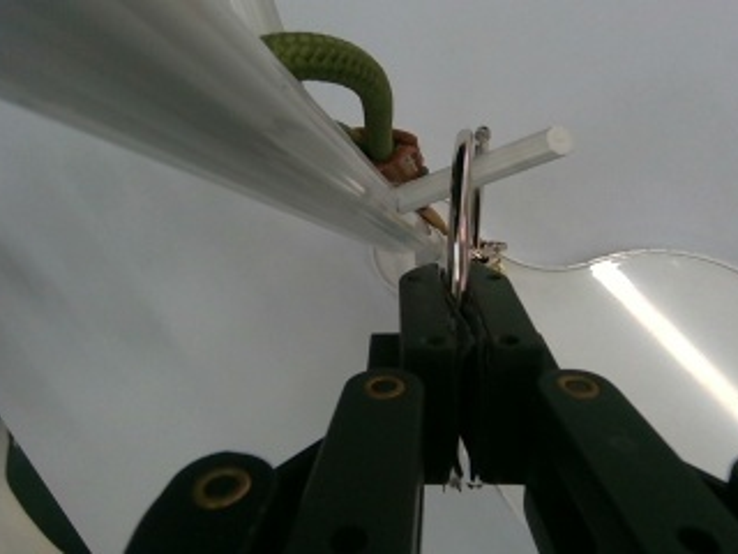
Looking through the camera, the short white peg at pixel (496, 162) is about 9.6 centimeters away.
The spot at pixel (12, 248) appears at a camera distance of 34.9 centimeters.
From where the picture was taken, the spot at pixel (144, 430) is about 32.2 centimeters away.
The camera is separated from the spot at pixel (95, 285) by 33.3 centimeters.
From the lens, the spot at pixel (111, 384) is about 32.9 centimeters away.
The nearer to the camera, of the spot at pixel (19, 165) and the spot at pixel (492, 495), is the spot at pixel (492, 495).
